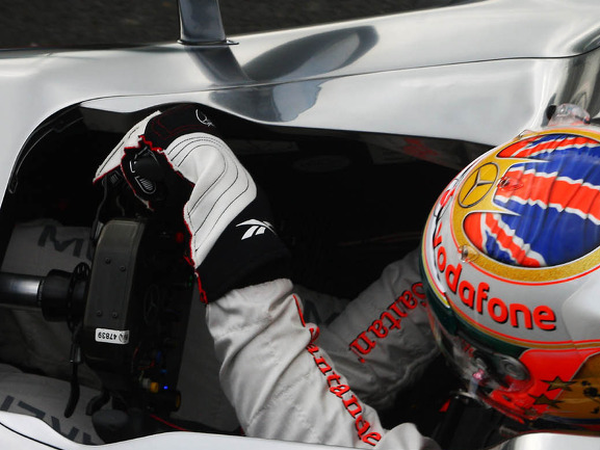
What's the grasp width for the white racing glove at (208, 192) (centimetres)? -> 10.0 cm
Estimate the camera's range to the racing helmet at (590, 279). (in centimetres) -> 103.6 cm
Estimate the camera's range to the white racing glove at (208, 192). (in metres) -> 1.253 m
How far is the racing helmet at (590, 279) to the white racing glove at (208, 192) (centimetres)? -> 41.6 cm
